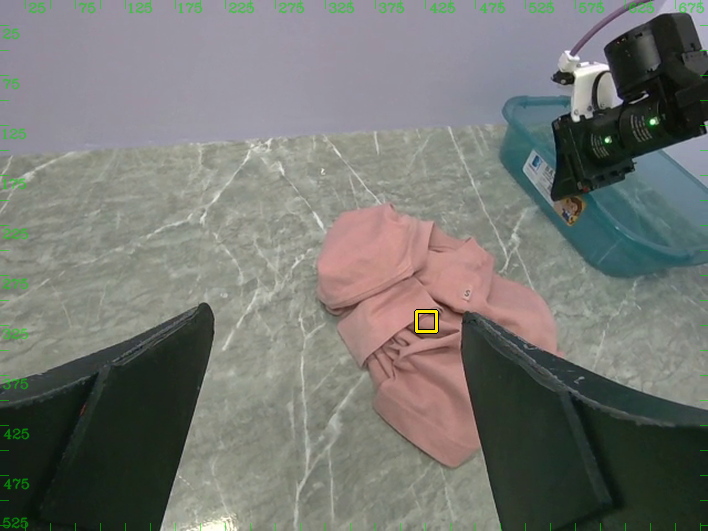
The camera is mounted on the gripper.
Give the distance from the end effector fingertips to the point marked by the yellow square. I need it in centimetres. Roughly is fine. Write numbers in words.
Twenty-eight centimetres.
